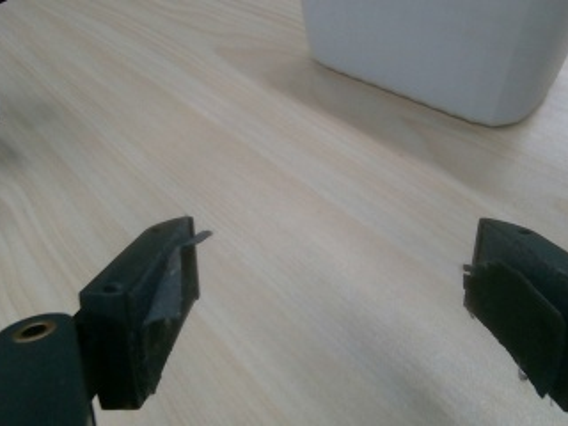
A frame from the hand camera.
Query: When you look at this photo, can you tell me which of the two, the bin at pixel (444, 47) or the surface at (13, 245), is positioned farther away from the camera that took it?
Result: the surface at (13, 245)
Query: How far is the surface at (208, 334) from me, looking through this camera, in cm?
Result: about 16.4 centimeters
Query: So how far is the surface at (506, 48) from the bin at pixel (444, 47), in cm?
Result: about 2.8 centimeters
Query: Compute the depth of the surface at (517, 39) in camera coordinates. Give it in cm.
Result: about 15.2 centimeters
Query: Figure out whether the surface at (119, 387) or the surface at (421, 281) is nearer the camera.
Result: the surface at (119, 387)
